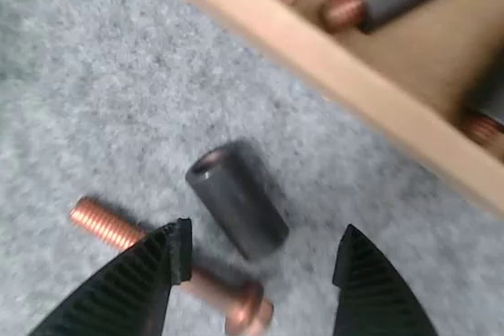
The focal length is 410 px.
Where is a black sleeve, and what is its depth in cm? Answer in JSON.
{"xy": [238, 199], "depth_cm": 12.1}
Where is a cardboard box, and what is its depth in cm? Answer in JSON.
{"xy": [314, 46], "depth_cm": 5.9}
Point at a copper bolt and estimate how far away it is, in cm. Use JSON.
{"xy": [107, 225], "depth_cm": 13.0}
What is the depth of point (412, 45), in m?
0.125
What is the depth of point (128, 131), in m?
0.129
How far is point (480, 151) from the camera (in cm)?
6.4
